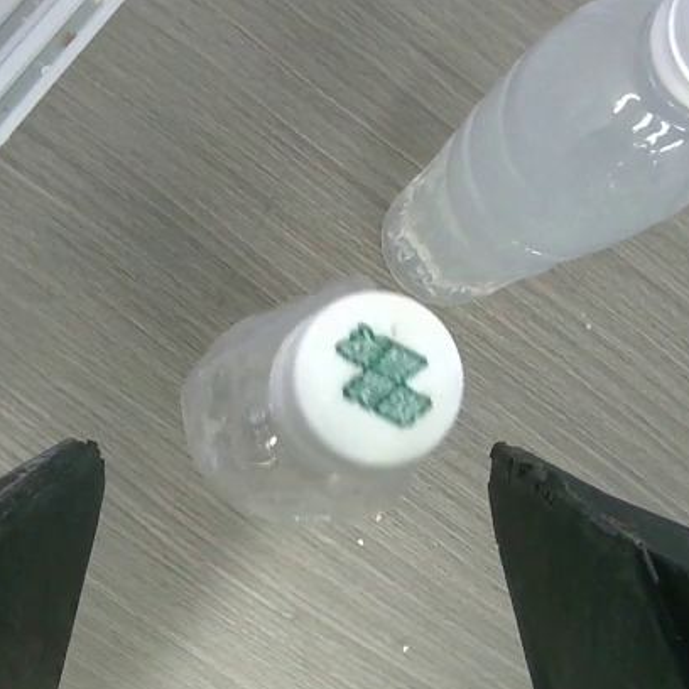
**Question:** If the bottle at (618, 115) were shoved straight toward the white cap at (367, 377), which way would it slide in the camera's view, left or right?
**Answer:** left

**Question:** If the camera moved only as far as the white cap at (367, 377) is away, would it still fall short of the bottle at (618, 115)?
**Answer:** yes

**Question:** With two side-by-side cameras at this spot, which would have the smaller pixel offset between views: the white cap at (367, 377) or the bottle at (618, 115)?
**Answer:** the bottle

**Question:** If the arms must not cross, with one working from the image's left and the other from its right, which object goes to the right arm, the bottle at (618, 115) or the white cap at (367, 377)?
**Answer:** the bottle

